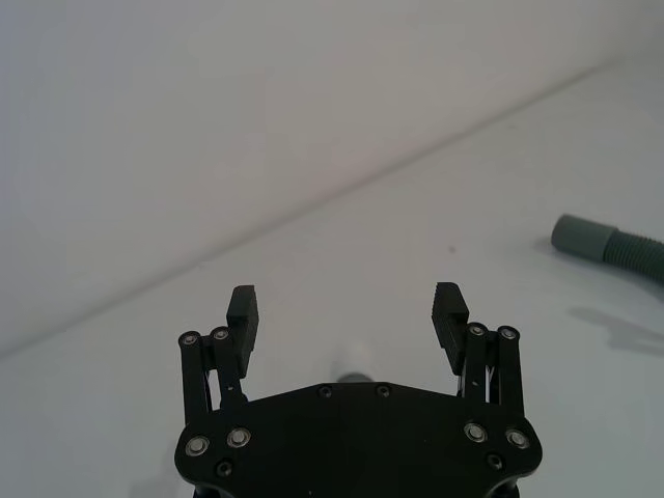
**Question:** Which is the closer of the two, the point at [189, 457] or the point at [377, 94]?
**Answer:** Pretty sure it's the point at [189, 457].

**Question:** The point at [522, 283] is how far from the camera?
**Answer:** About 31.6 cm.

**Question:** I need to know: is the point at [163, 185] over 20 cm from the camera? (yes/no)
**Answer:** Yes.

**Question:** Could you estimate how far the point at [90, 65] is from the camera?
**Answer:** Approximately 26.8 cm.

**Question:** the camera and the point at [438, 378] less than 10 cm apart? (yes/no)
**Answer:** No.

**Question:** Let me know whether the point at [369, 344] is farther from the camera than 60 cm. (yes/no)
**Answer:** No.

